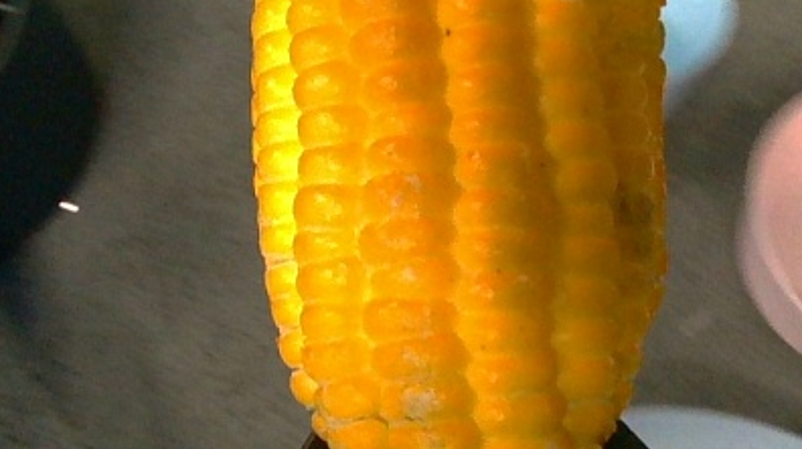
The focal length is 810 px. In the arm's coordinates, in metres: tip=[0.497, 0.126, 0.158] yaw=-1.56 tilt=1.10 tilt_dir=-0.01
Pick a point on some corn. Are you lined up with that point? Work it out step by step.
Corn: pixel (456, 185)
Spot straight below the gripper: (458, 396)
Gap right in the picture ≈ -0.004 m
Gap up in the picture ≈ 0.006 m
Picture right, in the arm's axes = (cos(yaw), sin(yaw)) = (cos(-1.56), sin(-1.56)) = (0.011, -1.000)
Picture up, in the arm's axes = (-sin(yaw), cos(yaw)) = (1.000, 0.011)
Move = gap right × picture right + gap up × picture up = -0.004 × (0.011, -1.000) + 0.006 × (1.000, 0.011) = (0.006, 0.004) m
New position = tip + move = (0.497, 0.126) + (0.006, 0.004) = (0.503, 0.130) m
Distance to move = √(0.006² + 0.004²) = 0.007 m
Lined up (within 0.02 m)? 0.007 < 0.02, so yes
